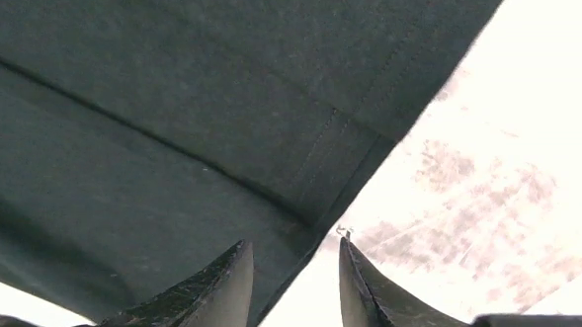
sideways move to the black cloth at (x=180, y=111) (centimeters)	left: 4.8
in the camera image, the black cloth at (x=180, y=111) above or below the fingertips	above
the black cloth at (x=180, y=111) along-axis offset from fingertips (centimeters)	4.8
